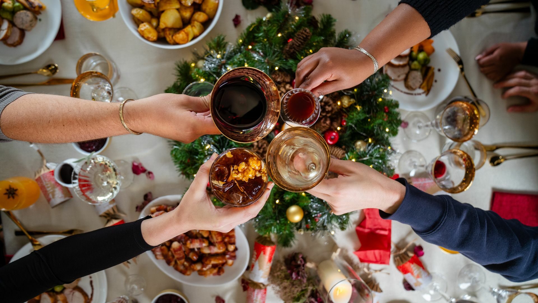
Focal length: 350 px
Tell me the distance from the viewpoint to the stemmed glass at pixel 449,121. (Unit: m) Close to 0.846 m.
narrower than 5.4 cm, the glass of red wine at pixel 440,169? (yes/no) no
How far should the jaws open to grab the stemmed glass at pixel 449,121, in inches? 3.5 in, roughly.
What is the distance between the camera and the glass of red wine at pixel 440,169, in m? Looks like 0.833 m.
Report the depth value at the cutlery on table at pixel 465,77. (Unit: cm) It's roughly 88.5 cm from the lens.
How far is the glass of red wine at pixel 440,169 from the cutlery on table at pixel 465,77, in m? That's roughly 0.250 m.
